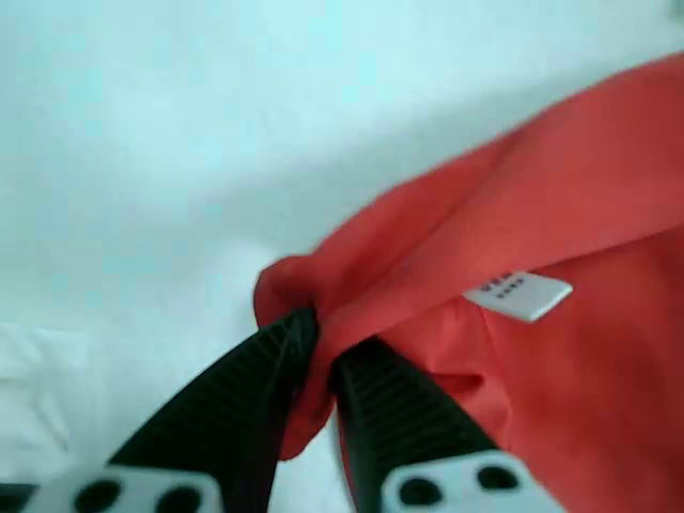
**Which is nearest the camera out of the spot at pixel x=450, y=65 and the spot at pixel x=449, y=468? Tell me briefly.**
Should be the spot at pixel x=449, y=468.

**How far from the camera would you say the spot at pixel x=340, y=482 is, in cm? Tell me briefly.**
20.3 cm from the camera.

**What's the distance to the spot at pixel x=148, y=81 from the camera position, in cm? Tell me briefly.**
18.0 cm or so.

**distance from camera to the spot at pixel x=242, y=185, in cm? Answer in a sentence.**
I'd say 18.3 cm.

